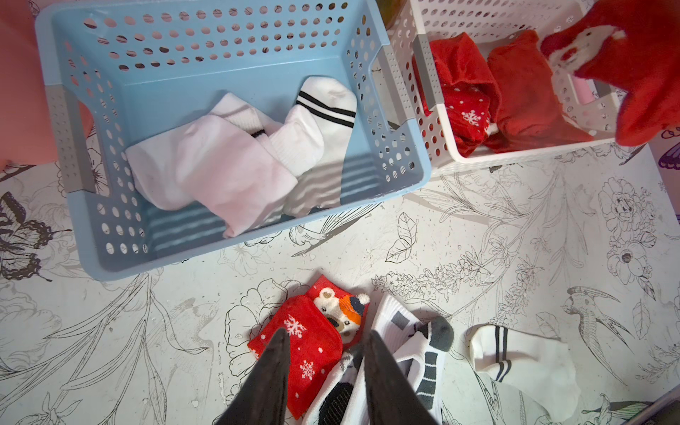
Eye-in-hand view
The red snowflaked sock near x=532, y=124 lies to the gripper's right.
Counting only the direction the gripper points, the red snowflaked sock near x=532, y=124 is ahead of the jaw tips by 11.1 in.
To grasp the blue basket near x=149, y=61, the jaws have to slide left.
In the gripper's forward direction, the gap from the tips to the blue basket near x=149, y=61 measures 8.9 in.
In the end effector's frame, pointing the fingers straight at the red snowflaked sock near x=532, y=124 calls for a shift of 11.2 in right and 1.4 in up.
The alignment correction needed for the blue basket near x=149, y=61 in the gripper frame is 7.3 in left and 4.1 in up.
